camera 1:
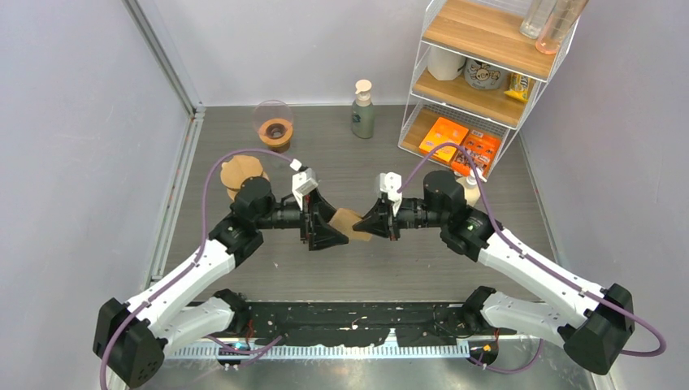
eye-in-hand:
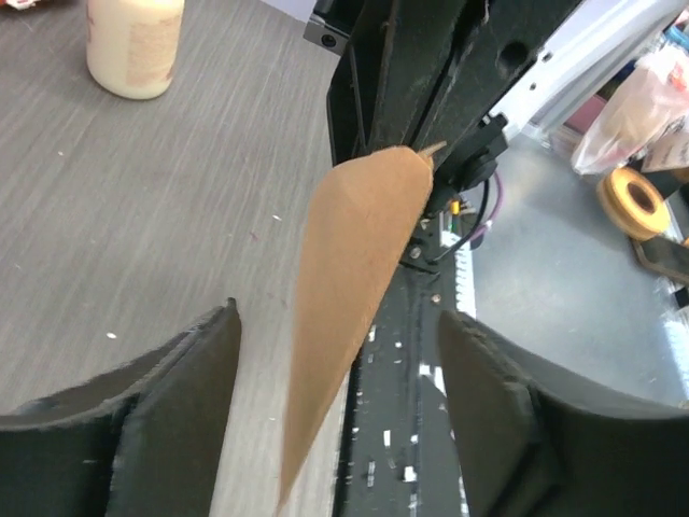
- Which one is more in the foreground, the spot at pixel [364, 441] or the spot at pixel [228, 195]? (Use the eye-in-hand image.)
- Depth-wise, of the spot at pixel [364, 441] and the spot at pixel [228, 195], the nearer is the spot at pixel [364, 441].
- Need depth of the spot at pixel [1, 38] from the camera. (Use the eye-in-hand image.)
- The spot at pixel [1, 38] has a depth from the camera of 436 mm.
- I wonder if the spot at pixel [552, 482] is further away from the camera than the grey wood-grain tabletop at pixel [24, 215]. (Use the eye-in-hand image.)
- No.
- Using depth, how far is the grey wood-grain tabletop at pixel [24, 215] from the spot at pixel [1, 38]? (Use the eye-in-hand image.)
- The 3D distance between the grey wood-grain tabletop at pixel [24, 215] and the spot at pixel [1, 38] comes to 203 mm.
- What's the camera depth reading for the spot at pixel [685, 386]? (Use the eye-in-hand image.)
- The spot at pixel [685, 386] lies at roughly 597 mm from the camera.
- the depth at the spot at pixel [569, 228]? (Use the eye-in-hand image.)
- The spot at pixel [569, 228] sits 673 mm from the camera.
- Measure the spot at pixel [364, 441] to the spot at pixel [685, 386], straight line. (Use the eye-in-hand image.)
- The actual distance between the spot at pixel [364, 441] and the spot at pixel [685, 386] is close to 481 mm.
